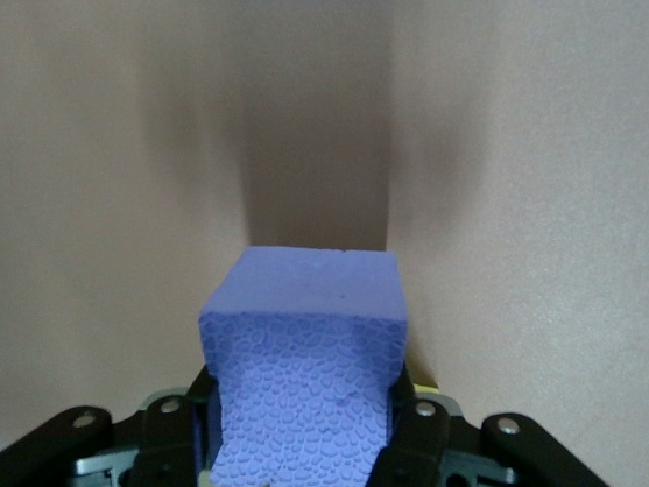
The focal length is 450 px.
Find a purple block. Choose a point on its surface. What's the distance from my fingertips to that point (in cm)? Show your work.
Where the fingertips would meet: pixel (309, 383), depth: about 16.4 cm
Purple block: pixel (304, 324), depth: about 12.6 cm
Forward = object depth - fingertip depth = 12.6 - 16.4 = -3.8 cm
Right of the fingertips: about 0.1 cm
Down from the fingertips: about -3.1 cm
Total distance = sqrt(forward^2 + right^2 + down^2) = sqrt((-3.8)^2 + 0.1^2 + (-3.1)^2) = 4.9 cm
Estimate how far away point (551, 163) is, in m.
0.17
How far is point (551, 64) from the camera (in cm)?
16.5
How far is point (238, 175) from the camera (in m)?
0.21
